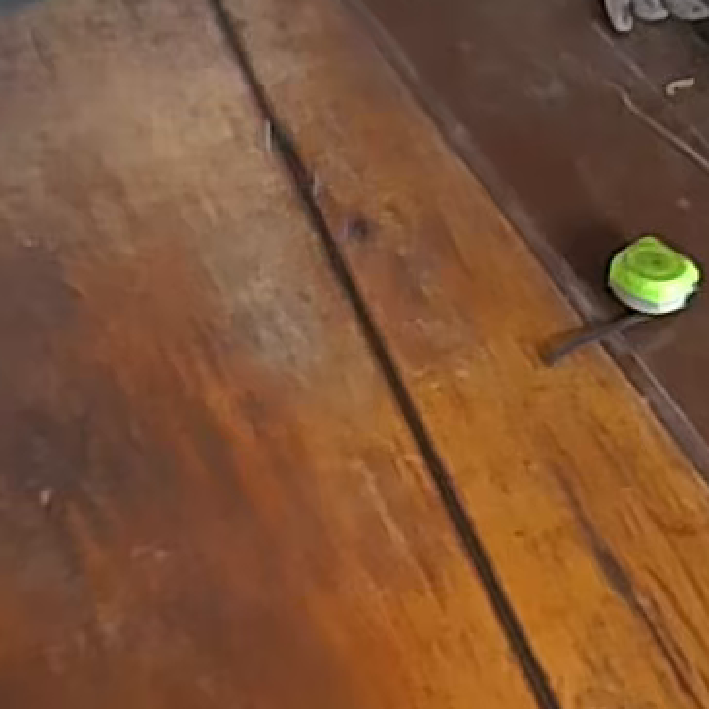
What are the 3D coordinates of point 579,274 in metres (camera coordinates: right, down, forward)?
(0.179, -0.063, 0.948)

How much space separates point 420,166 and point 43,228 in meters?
0.33

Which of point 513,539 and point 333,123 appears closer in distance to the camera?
point 513,539

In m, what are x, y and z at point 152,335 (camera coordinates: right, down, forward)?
(-0.156, -0.015, 0.925)

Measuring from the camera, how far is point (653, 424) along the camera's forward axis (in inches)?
33.73

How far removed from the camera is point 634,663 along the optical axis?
74.7cm

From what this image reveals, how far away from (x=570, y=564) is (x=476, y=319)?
221mm

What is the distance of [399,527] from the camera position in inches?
31.92

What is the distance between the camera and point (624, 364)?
89.3 centimetres

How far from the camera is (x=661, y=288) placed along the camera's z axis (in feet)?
2.96

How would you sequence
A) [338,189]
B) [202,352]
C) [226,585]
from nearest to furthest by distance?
[226,585]
[202,352]
[338,189]

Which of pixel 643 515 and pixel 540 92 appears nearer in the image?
pixel 643 515

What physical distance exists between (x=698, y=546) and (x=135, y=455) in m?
0.39

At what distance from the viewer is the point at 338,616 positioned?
2.536ft

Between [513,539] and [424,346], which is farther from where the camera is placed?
[424,346]

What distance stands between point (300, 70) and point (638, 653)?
648 millimetres

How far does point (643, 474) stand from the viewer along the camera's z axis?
32.78 inches

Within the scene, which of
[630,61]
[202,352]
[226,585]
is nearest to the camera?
[226,585]

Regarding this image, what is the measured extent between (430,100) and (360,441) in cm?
39.1

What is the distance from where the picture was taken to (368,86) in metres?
1.12

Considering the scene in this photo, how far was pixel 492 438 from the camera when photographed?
861mm

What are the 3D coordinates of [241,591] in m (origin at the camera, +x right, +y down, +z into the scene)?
(-0.074, 0.155, 0.786)

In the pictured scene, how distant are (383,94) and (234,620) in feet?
1.79
